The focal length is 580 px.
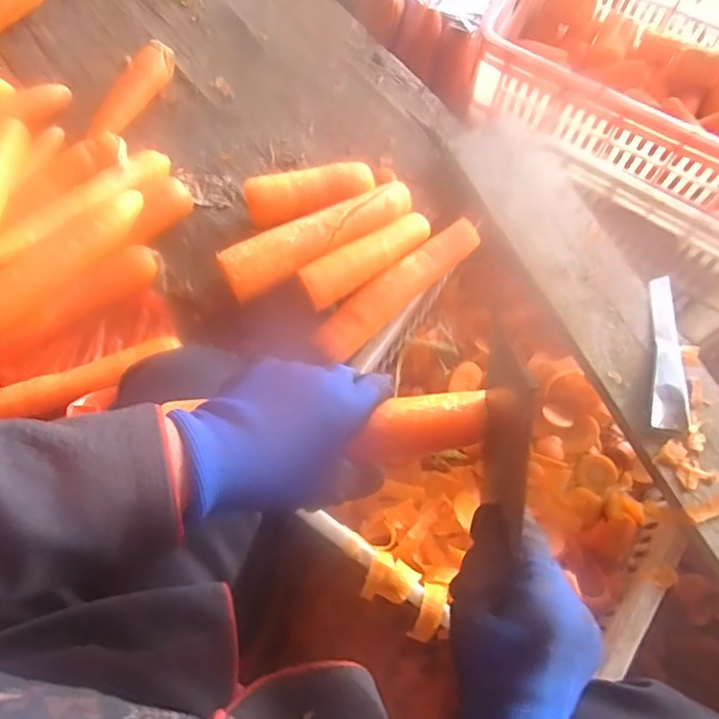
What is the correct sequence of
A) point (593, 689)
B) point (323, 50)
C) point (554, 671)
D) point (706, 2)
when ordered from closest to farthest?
point (554, 671) → point (593, 689) → point (323, 50) → point (706, 2)

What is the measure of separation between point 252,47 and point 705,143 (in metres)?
0.574

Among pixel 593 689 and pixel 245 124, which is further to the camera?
pixel 245 124

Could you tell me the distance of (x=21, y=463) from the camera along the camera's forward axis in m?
0.283

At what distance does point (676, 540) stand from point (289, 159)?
0.559m

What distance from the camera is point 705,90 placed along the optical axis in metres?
0.898

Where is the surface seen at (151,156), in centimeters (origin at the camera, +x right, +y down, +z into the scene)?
(-22.8, -22.3, 63.6)

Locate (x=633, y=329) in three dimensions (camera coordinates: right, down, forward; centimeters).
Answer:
(27.4, -3.0, 58.0)

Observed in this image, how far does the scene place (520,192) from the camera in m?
0.646

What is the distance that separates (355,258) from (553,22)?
68.3 cm

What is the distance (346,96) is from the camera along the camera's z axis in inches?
27.87

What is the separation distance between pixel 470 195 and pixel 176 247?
1.080 ft

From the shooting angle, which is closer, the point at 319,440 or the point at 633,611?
the point at 319,440

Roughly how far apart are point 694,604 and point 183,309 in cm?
75.4

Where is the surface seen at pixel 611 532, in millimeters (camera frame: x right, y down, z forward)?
(250, 172, 576)

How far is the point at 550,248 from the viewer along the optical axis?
608mm

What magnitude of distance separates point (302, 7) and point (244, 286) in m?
0.428

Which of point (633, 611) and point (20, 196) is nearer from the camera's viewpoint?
point (633, 611)

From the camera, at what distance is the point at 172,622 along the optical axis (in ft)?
1.283

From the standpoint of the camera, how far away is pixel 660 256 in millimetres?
715

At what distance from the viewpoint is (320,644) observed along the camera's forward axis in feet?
2.276

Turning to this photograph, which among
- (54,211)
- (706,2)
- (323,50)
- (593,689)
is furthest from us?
(706,2)

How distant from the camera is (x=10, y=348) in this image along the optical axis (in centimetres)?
55.7
